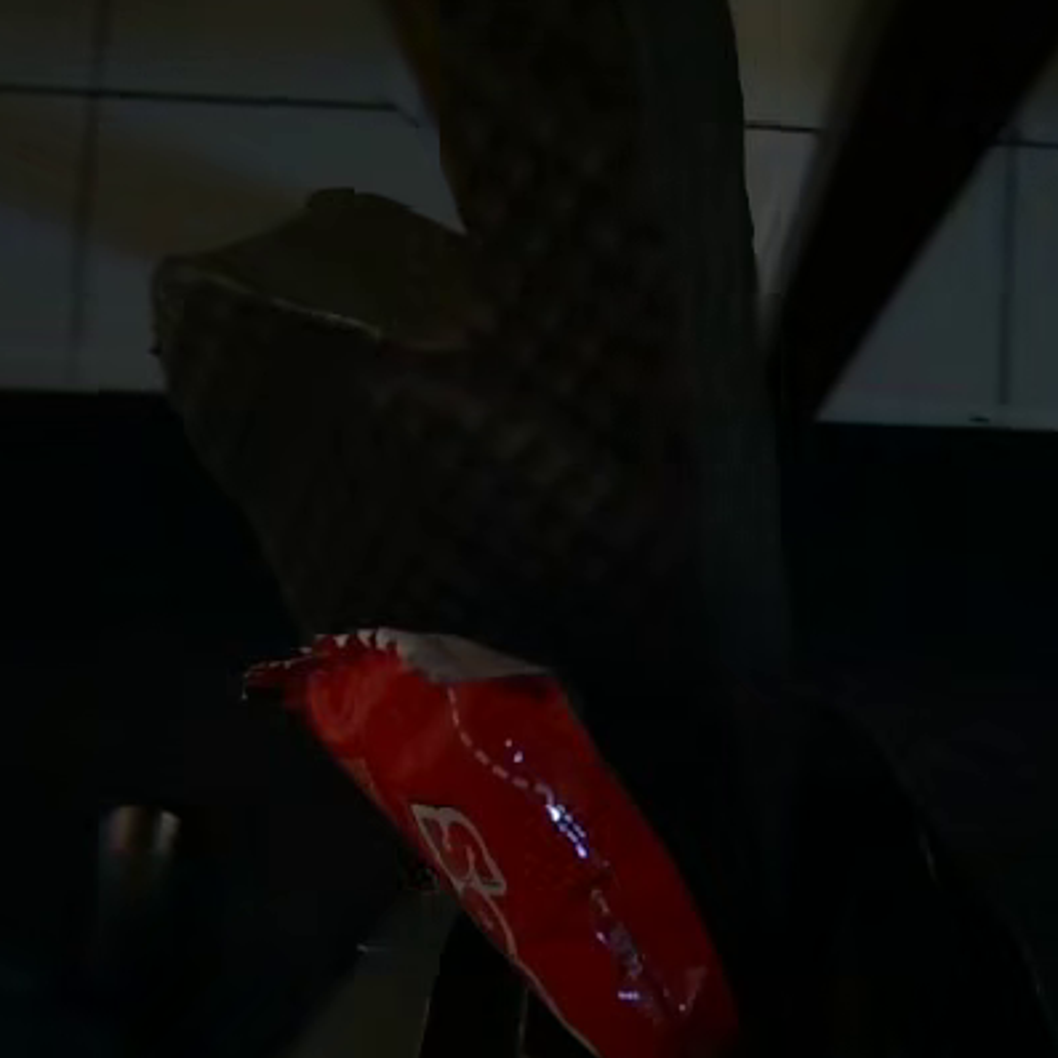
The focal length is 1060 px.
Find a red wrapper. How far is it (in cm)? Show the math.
Location: (531, 862)
Edge pixels: (357, 633), (732, 1041)
Size in the image = √((732 − 357)² + (1041 − 633)²) = 554 px
True size ≈ 3.2 cm
Distance = focal length × true size / size in the image = 1060 × 3.2 / 554 = 6.1 cm
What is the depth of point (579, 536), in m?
0.064
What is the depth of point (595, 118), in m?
0.064
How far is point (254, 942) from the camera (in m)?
0.601
